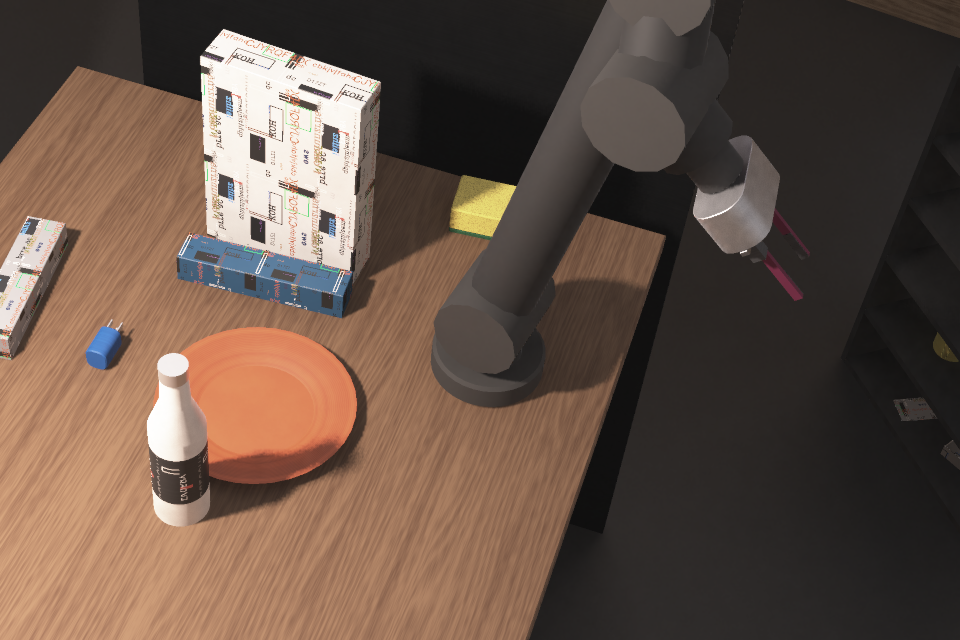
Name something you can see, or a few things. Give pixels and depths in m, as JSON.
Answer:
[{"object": "bottle", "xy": [178, 447], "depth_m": 1.643}]

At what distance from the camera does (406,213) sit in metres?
2.097

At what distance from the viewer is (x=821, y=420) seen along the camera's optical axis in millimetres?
3182

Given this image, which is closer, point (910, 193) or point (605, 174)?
point (605, 174)

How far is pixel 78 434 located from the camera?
181.2 cm

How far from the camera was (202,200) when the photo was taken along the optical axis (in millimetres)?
2077

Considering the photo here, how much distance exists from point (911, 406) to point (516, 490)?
1.608 metres

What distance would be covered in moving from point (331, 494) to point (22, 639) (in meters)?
0.357

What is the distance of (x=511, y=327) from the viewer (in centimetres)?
180.3

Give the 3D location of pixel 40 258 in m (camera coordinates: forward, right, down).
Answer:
(1.933, -0.519, -0.073)

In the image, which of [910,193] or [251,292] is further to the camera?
[910,193]

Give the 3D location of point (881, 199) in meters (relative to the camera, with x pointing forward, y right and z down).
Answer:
(3.631, 0.892, -0.268)

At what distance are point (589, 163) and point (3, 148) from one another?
218.2cm

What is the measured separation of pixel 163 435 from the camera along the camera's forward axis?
1637 millimetres

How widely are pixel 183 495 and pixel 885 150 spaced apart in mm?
2455

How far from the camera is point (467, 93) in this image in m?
2.324

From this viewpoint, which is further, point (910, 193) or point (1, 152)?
point (1, 152)

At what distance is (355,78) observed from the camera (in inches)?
71.88
